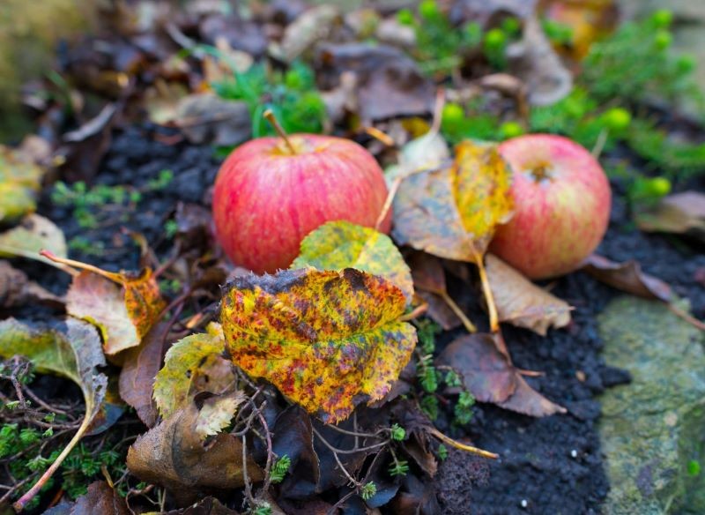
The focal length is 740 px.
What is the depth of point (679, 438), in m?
0.29
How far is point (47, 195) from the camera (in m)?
0.37
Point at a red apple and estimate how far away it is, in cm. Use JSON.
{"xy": [293, 196], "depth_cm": 27.9}
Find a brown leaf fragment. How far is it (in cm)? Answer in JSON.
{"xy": [189, 458], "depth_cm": 23.4}
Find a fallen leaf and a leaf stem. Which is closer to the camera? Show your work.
Fallen leaf: at (319, 335), depth ≈ 24.0 cm
Leaf stem: at (462, 445), depth ≈ 26.5 cm
Depths: 24.0 < 26.5
Answer: fallen leaf
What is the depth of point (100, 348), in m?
0.27
